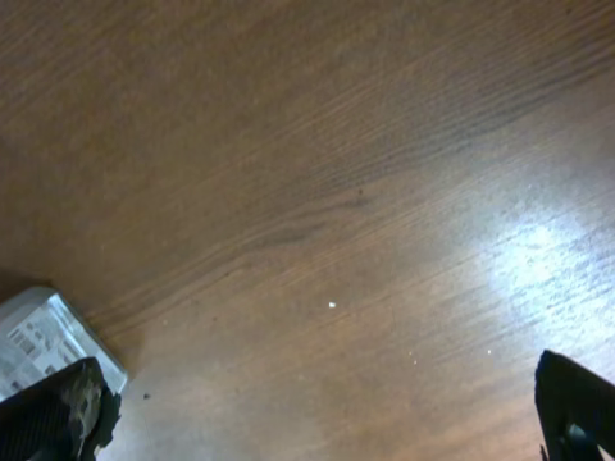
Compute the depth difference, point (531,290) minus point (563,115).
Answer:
Approx. 4.6 cm
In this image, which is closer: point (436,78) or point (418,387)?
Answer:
Point (436,78)
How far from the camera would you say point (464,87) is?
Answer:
Approx. 26.0 cm
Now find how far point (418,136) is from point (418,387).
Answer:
Approx. 20.7 cm
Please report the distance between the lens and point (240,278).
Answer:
Approx. 31.1 cm
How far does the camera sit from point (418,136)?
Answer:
Approx. 27.1 cm
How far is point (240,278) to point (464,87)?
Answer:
Approx. 20.1 cm
